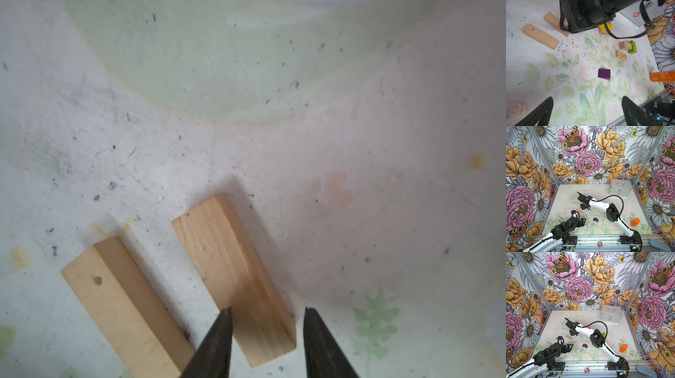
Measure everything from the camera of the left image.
What's the sideways correction so the jaws line up with the plank at (x=220, y=248)?
2.0 centimetres left
Which vertical adjustment, up or down in the camera picture, aims the jaws straight at the plank at (x=220, y=248)?
up
What's the along-axis gap between the gripper tips and the plank at (x=220, y=248)?
about 1.4 centimetres
